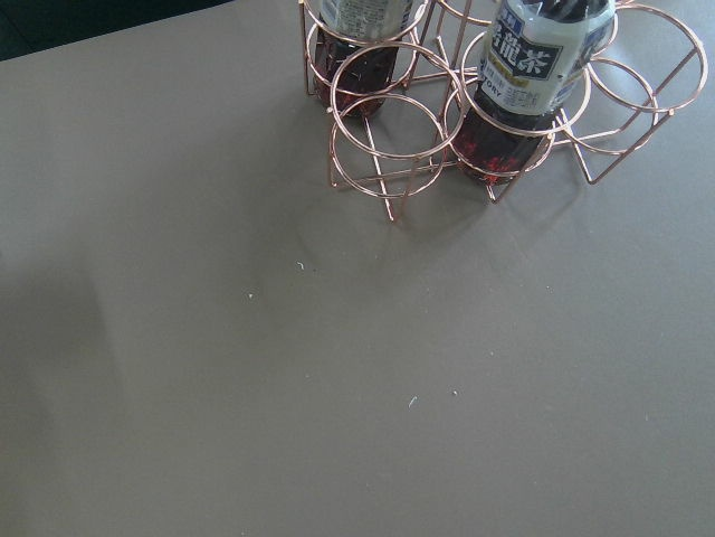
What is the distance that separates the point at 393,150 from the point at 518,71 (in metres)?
0.156

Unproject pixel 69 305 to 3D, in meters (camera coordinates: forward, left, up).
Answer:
(0.398, 0.221, -0.026)

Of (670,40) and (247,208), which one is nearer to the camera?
(247,208)

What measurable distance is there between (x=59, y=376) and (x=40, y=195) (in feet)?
0.489

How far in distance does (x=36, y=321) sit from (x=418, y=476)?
309mm

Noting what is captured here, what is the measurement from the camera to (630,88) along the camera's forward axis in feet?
1.576

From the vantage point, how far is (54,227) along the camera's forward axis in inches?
16.31

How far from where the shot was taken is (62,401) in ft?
1.244

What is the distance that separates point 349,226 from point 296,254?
0.162 ft

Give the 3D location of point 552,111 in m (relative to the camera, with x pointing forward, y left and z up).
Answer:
(0.347, -0.130, 0.107)

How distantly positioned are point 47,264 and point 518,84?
1.212ft

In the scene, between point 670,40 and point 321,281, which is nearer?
point 321,281

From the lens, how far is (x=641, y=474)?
1.276 feet

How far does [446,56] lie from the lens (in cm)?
47.8

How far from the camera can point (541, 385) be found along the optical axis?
40.3 cm

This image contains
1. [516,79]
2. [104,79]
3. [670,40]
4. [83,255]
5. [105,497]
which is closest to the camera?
[516,79]

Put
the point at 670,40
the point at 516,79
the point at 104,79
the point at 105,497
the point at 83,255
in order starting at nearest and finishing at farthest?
the point at 516,79 → the point at 105,497 → the point at 83,255 → the point at 104,79 → the point at 670,40

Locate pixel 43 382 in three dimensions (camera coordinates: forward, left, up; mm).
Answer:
(382, 232, -81)

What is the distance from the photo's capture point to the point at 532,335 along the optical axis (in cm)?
41.3

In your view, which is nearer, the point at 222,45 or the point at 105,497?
the point at 105,497

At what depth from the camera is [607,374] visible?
0.408 meters

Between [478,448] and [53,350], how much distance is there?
32.7 cm

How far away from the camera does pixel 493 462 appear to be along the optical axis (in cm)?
38.5
